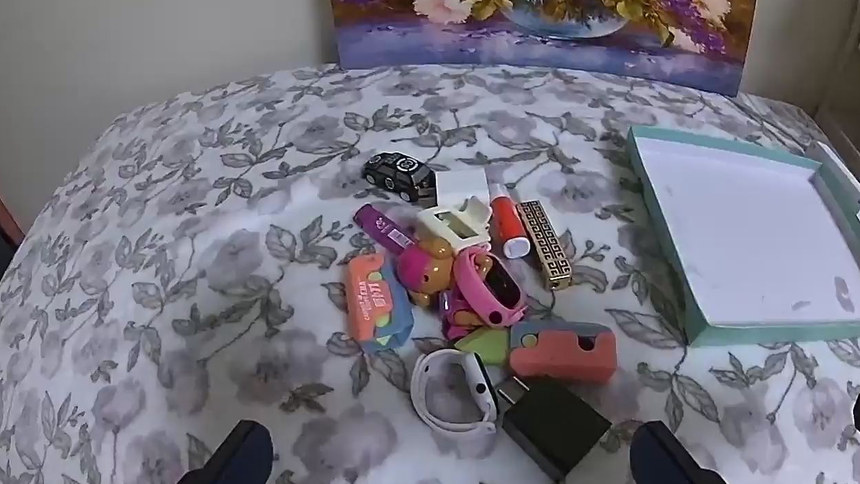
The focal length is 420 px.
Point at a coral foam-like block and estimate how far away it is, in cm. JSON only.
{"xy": [562, 354], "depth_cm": 25.5}
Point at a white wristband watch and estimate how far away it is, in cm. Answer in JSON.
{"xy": [455, 392], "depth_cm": 26.6}
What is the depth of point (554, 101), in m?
0.447
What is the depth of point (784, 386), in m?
0.248
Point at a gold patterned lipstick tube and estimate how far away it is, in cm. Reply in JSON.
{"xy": [545, 244], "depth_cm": 31.0}
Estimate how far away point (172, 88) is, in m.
0.581
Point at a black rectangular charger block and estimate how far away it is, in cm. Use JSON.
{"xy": [555, 423], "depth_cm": 22.5}
